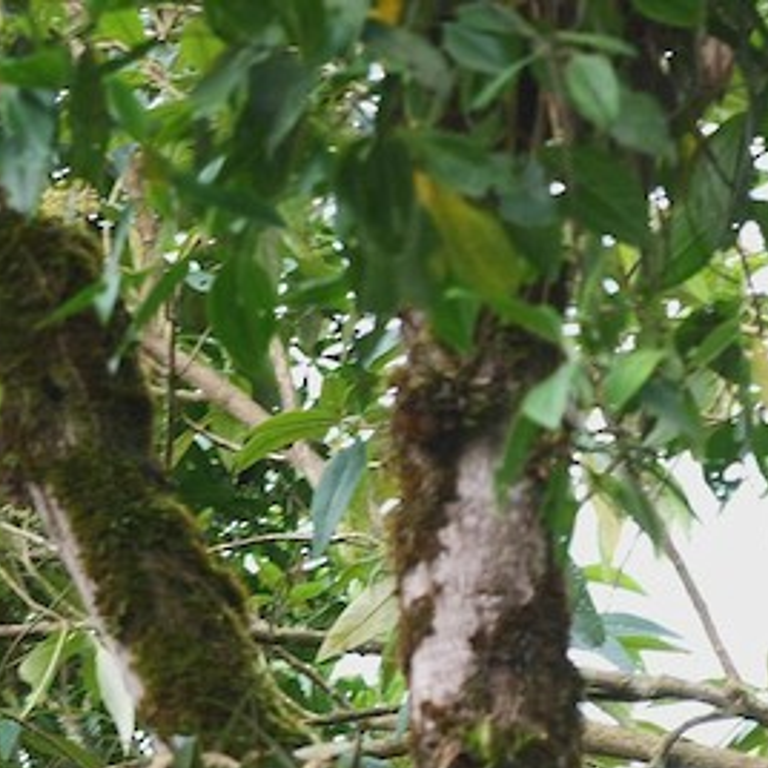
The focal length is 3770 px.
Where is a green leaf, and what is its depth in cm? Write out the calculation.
Position in the image: (247, 319)
Endpoints: (233, 250), (267, 405)
Apparent size = √((267 − 233)² + (405 − 250)²) = 159 px
True size ≈ 16.8 cm
Distance = focal length × true size / apparent size = 3770 × 16.8 / 159 = 398.3 cm
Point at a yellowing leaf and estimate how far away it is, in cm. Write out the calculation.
Position in the image: (471, 242)
Endpoints: (416, 173), (514, 290)
Apparent size = √((514 − 416)² + (290 − 173)²) = 153 px
True size ≈ 14.4 cm
Distance = focal length × true size / apparent size = 3770 × 14.4 / 153 = 354.8 cm
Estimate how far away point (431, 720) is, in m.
4.069
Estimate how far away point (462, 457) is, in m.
4.115
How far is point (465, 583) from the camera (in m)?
4.076
